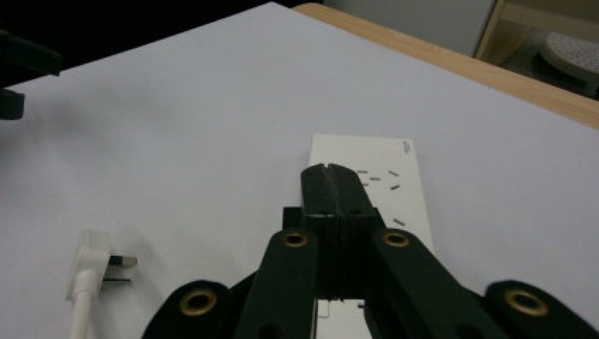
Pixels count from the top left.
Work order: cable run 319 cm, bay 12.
Input: Is the power strip @ (382, 181) more than 400 mm from where the picture was taken?
Output: no
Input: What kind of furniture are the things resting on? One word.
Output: Table
Input: Depth to the point at (287, 184), please. (Unit: millimetres) Leave out the unit.
Output: 259
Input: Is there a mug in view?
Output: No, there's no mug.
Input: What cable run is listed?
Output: 319 cm
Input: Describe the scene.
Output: A black gripper with closed jaws reaches over a table with a pale covering and a wooden edge. Beneath it is a white panel with socket slots, and a white plug on a cable lies to the left. Part of another dark object shows at the upper left.
Input: Tell me whether the point at (482, 67) is closer to the camera than the point at (249, 158).
Output: no
